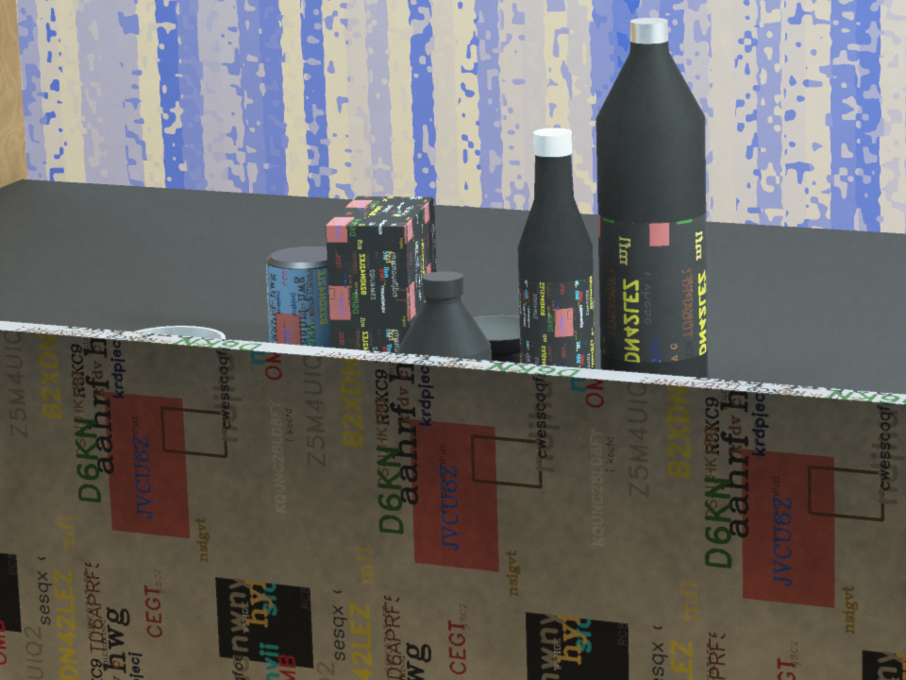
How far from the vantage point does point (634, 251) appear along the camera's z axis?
2.619 meters

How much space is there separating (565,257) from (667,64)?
0.575 feet

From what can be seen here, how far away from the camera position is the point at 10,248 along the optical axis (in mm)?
3282

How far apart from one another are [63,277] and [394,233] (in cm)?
66.7

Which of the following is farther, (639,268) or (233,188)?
(233,188)

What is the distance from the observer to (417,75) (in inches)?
206.36

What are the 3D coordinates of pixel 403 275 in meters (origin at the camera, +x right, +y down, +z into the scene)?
(-0.039, -0.051, 2.586)

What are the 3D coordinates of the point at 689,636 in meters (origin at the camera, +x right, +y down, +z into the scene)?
(0.145, 0.181, 1.997)

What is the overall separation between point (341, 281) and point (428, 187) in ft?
8.833

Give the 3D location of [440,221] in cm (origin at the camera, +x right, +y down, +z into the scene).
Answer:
(-1.3, -12.1, 334.2)

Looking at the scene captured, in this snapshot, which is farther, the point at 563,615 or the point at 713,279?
the point at 713,279

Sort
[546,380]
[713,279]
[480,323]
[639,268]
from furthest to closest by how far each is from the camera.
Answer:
[713,279], [480,323], [639,268], [546,380]

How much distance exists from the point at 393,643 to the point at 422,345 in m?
0.346

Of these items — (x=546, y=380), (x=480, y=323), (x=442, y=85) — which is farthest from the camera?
(x=442, y=85)

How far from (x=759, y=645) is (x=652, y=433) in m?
0.145

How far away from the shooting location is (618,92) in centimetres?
261.0

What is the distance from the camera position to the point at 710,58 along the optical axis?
5.004 meters

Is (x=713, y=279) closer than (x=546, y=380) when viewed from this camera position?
No

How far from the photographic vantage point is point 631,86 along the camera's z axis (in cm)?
260.3

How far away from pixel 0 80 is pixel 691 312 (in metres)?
1.171

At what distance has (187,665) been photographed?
7.043 feet

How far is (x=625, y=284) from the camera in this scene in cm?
263.0

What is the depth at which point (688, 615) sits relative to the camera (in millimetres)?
1994
